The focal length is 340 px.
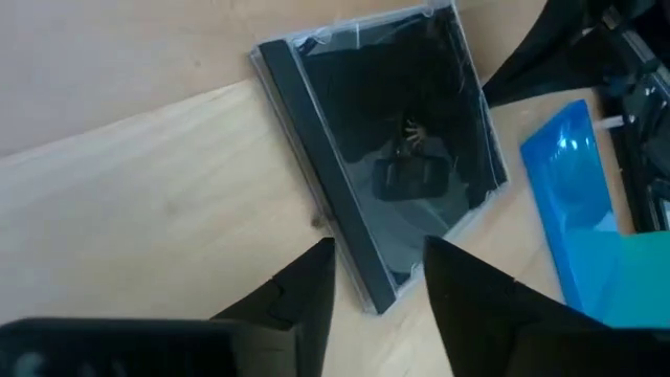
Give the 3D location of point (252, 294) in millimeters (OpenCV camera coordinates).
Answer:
(-17, 20, 67)

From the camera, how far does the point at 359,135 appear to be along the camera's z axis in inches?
6.05

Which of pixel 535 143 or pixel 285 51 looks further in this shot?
pixel 535 143

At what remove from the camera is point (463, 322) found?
76 mm

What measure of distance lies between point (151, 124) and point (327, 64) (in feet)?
0.24

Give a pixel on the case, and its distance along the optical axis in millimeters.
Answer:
(387, 167), 165 millimeters

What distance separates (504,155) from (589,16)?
98 mm

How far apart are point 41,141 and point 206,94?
0.05 m

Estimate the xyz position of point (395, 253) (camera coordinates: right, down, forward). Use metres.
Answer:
(0.028, 0.030, 0.167)

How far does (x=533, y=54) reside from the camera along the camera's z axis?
0.669 feet

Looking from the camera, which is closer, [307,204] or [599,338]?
[599,338]

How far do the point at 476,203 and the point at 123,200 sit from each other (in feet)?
0.62

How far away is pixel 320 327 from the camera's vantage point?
8.0cm

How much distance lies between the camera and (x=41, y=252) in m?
0.09

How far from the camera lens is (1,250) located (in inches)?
3.43

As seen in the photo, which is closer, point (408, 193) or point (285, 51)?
point (285, 51)

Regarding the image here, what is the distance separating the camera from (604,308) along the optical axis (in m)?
0.32

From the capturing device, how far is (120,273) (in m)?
0.10
